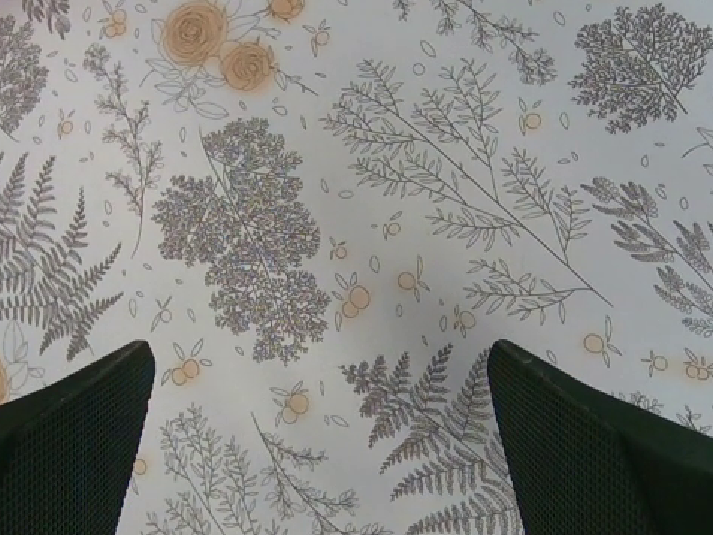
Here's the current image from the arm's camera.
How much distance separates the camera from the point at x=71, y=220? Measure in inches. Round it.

13 in

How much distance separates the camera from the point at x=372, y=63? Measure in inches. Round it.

12 in

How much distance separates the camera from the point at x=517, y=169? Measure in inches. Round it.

11 in

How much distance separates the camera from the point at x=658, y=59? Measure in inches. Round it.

11 in

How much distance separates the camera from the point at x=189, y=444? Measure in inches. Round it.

12 in

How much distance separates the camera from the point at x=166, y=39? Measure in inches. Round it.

13 in

